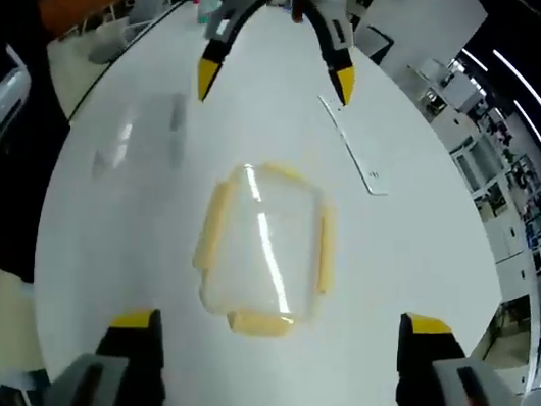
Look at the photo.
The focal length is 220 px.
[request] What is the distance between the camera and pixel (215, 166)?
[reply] Pixel (215, 166) sits about 300 mm away.
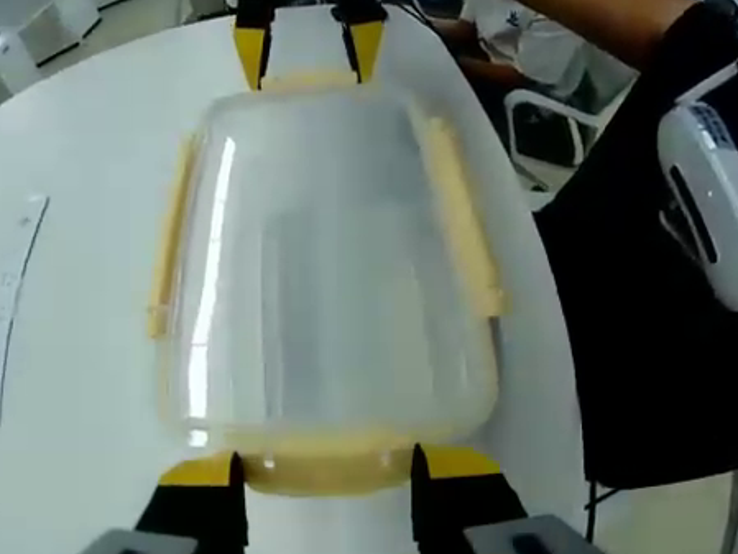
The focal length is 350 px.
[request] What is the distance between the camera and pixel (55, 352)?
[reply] Pixel (55, 352) sits about 219 mm away.
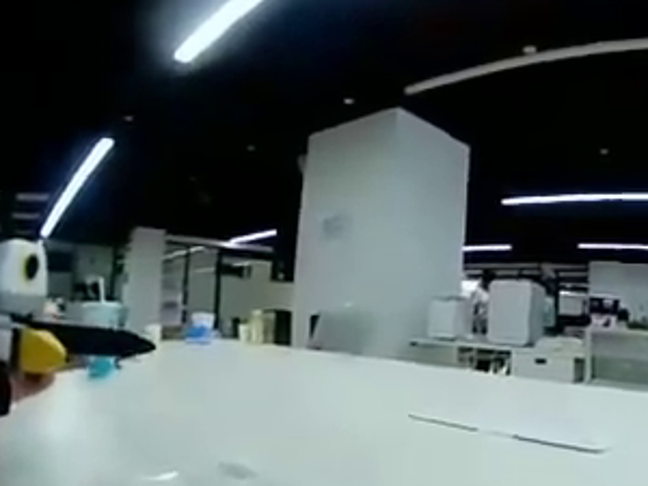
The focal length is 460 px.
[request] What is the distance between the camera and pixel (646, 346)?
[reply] Pixel (646, 346) sits about 1784 mm away.
